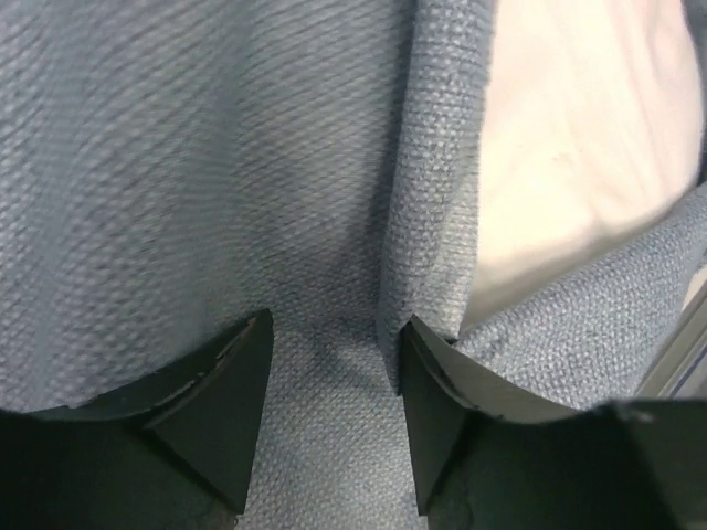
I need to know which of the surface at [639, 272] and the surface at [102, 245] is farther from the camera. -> surface at [639, 272]
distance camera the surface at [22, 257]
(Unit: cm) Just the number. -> 8.8
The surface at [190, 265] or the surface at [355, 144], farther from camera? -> surface at [355, 144]
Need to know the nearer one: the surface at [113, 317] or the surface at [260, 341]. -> surface at [113, 317]
